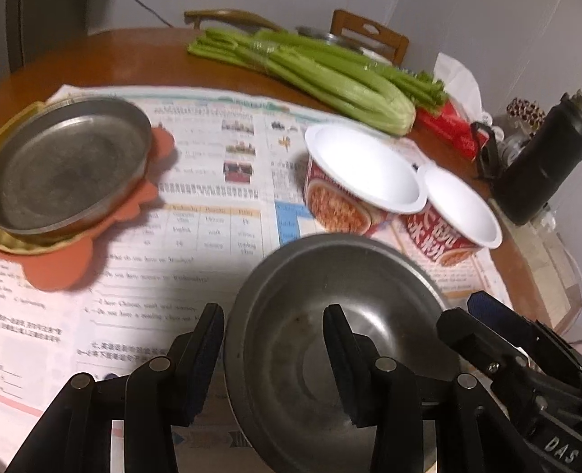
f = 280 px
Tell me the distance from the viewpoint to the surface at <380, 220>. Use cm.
~19.8 cm
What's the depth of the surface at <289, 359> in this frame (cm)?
~15.1 cm
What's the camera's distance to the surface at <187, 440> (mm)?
~106 mm
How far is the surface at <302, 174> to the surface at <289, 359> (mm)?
~166 mm
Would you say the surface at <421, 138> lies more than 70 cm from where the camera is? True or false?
false
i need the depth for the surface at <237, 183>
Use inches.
~8.8 in
